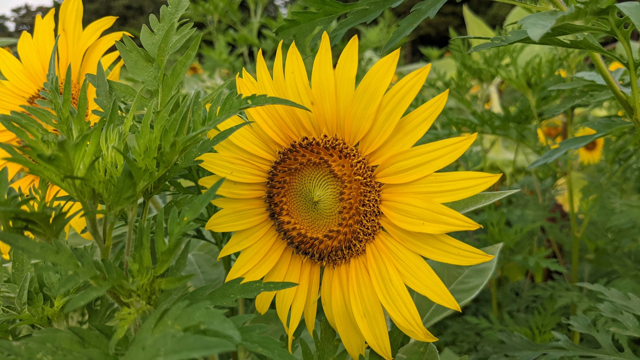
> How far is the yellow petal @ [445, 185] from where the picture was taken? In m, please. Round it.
Estimated at 0.24 m.
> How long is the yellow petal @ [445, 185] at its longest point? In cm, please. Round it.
About 6 cm, I think.
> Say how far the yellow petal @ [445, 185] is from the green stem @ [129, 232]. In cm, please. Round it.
They're about 15 cm apart.
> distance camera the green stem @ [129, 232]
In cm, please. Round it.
Close to 20 cm.
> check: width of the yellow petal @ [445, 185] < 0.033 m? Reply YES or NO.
YES
